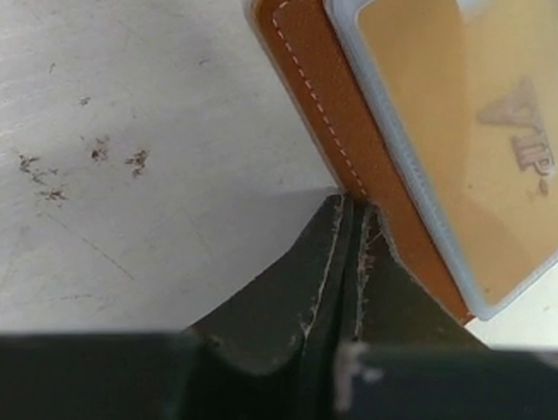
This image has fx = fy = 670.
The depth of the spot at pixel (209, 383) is 42 mm.
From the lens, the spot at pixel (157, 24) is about 123 mm away.
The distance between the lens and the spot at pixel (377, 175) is 146 mm.
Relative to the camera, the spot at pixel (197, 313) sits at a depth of 151 mm.
